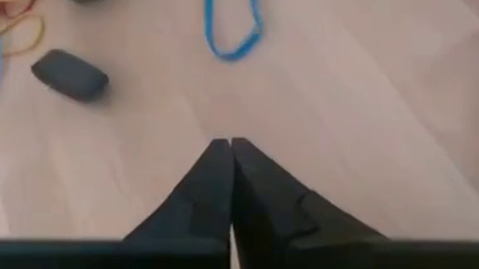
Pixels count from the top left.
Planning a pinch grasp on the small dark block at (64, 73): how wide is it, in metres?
Close to 0.024 m.
